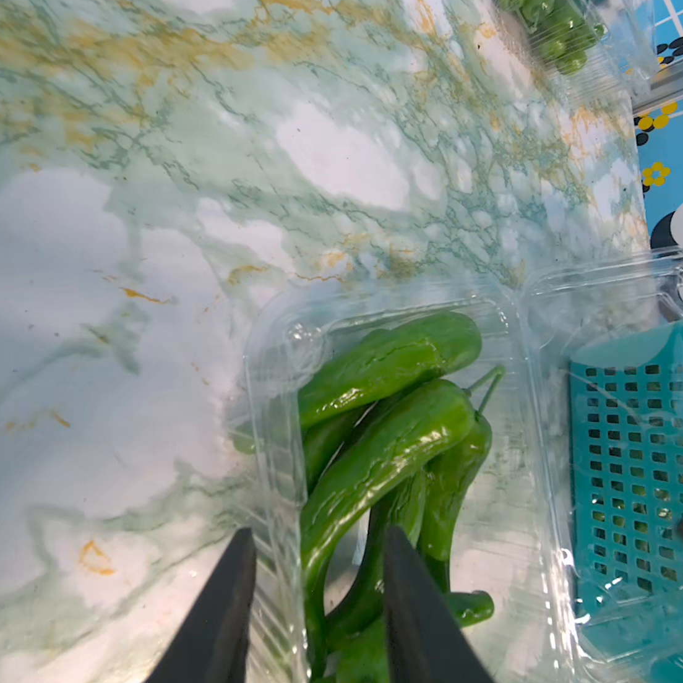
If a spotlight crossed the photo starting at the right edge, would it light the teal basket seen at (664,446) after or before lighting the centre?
Before

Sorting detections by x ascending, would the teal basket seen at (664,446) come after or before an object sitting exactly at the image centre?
After

